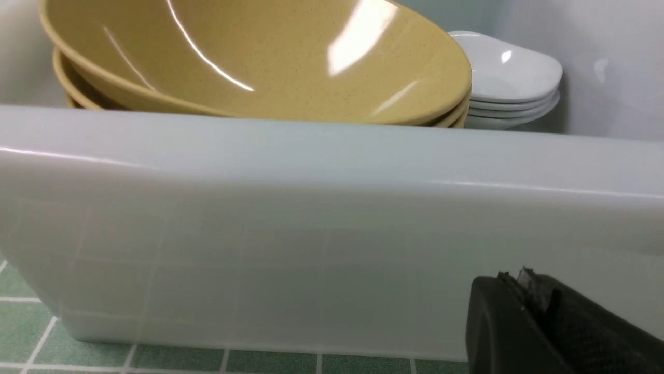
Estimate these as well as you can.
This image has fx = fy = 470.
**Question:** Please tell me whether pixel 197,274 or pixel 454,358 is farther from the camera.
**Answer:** pixel 454,358

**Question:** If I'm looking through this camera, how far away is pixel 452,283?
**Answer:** 165 mm

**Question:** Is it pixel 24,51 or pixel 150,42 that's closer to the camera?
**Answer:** pixel 24,51

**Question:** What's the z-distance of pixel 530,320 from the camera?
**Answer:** 93 mm

